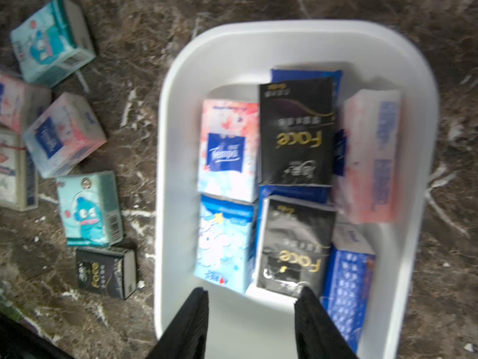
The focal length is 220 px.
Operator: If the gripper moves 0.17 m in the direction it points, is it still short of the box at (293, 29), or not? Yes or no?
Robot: no
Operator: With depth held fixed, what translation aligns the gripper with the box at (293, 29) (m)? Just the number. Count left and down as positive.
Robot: (-0.024, -0.100)
